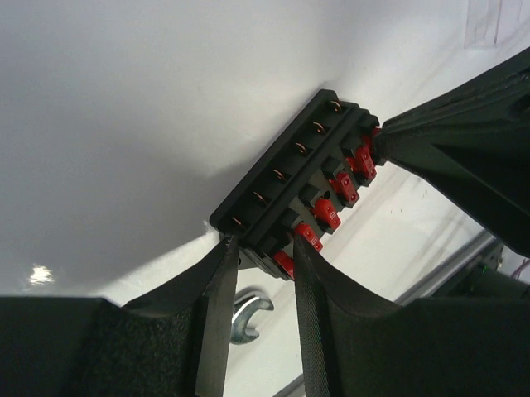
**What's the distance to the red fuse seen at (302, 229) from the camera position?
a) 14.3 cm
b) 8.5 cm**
a

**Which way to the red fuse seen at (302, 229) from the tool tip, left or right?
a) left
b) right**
b

